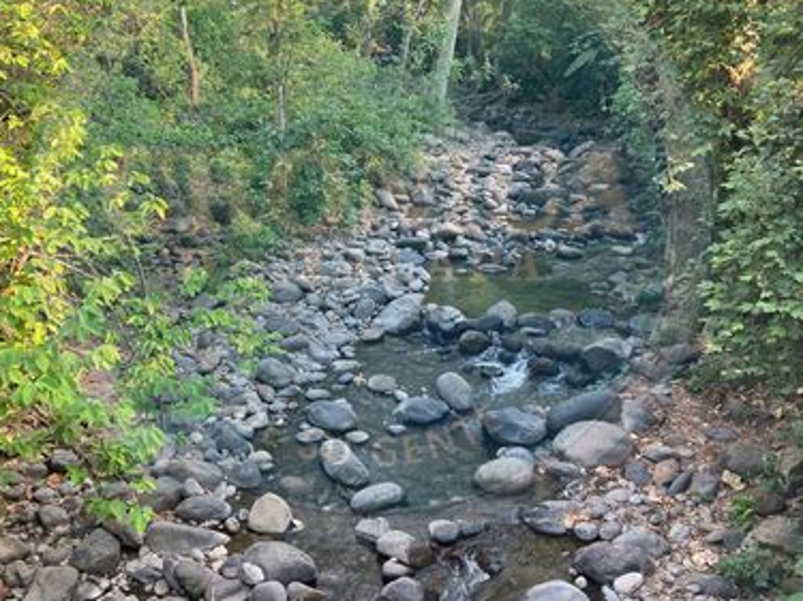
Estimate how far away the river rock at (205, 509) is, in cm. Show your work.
Edges: (174, 512), (230, 505)
True span ≈ 36.7 cm
Apparent span = √((230 - 174)² + (512 - 505)²) = 56 px
Focal length ≈ 800 px
Depth = focal length · true span / apparent span = 800 · 36.7 / 56 = 524.3 cm
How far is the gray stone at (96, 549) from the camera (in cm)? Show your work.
Edges: (70, 557), (121, 556)
True span ≈ 28.8 cm
Apparent span = √((121 - 70)² + (557 - 556)²) = 51 px
Depth = focal length · true span / apparent span = 800 · 28.8 / 51 = 451.8 cm
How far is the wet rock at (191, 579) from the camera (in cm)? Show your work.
Edges: (170, 564), (209, 586)
True span ≈ 25.7 cm
Apparent span = √((209 - 170)² + (586 - 564)²) = 45 px
Depth = focal length · true span / apparent span = 800 · 25.7 / 45 = 456.9 cm
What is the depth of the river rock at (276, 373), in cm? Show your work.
Edges: (255, 373), (297, 373)
True span ≈ 38.0 cm
Apparent span = 297 - 255 = 42 px
Depth = focal length · true span / apparent span = 800 · 38.0 / 42 = 723.8 cm
